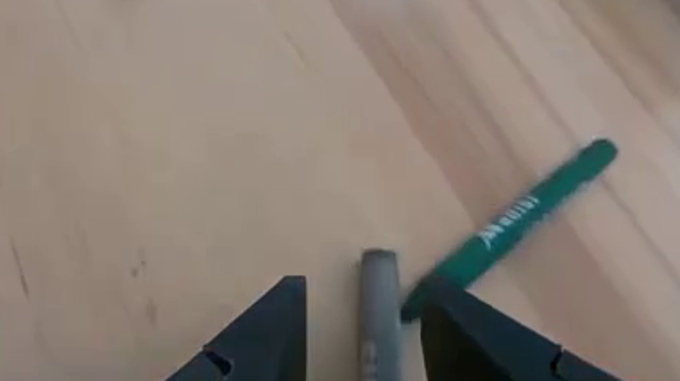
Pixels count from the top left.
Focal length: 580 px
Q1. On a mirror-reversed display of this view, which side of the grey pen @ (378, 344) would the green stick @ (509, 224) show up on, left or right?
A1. left

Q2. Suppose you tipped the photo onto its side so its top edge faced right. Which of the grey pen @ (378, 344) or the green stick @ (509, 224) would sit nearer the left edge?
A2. the grey pen

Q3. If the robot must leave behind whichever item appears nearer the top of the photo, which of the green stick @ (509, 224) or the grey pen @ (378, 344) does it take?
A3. the grey pen

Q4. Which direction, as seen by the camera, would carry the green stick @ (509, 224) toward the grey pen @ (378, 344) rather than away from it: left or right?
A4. left

